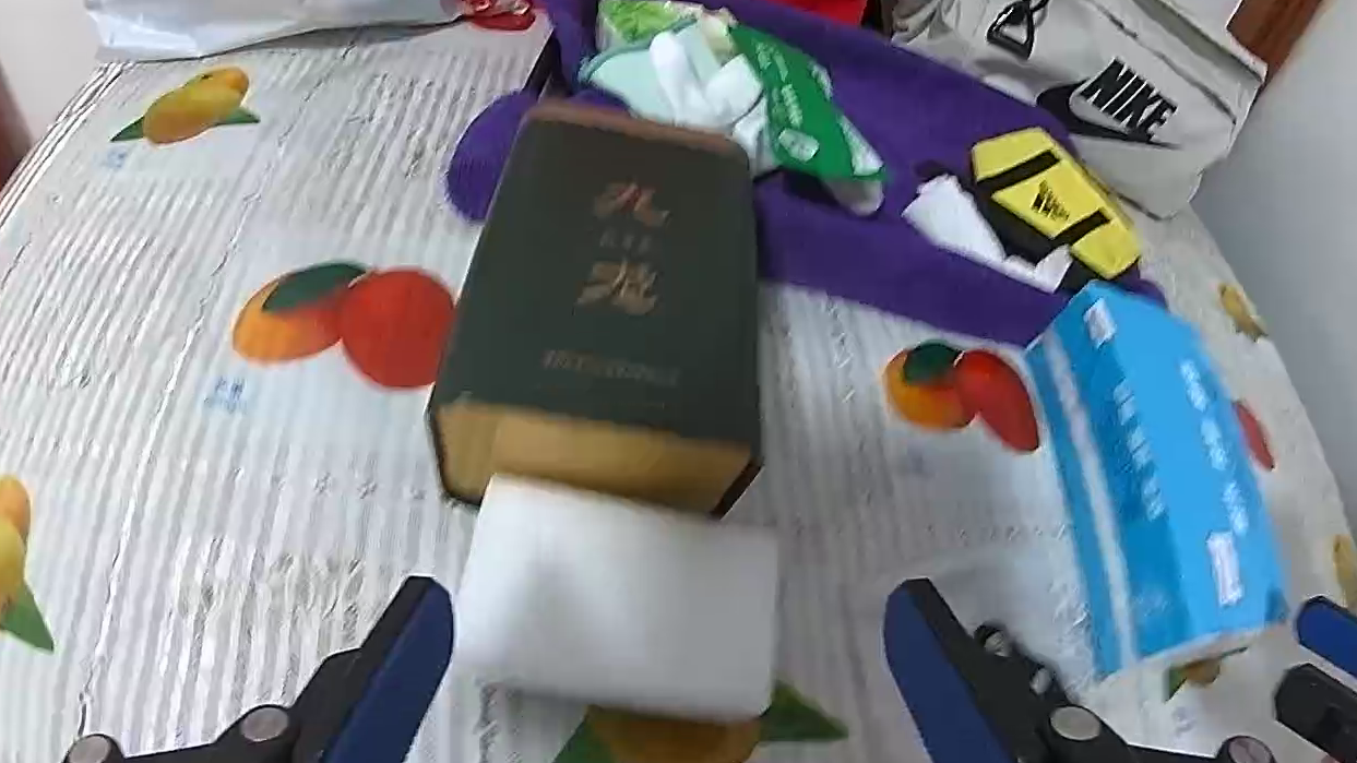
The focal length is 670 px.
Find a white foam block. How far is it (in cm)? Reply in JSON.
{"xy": [620, 596], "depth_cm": 16.0}
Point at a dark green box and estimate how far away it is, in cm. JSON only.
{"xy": [604, 329], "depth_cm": 15.9}
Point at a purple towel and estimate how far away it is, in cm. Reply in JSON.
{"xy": [855, 263], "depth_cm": 25.8}
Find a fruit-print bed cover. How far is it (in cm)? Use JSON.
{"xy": [167, 481], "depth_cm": 16.9}
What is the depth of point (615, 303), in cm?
16.4
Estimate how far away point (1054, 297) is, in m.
0.260
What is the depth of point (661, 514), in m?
0.172
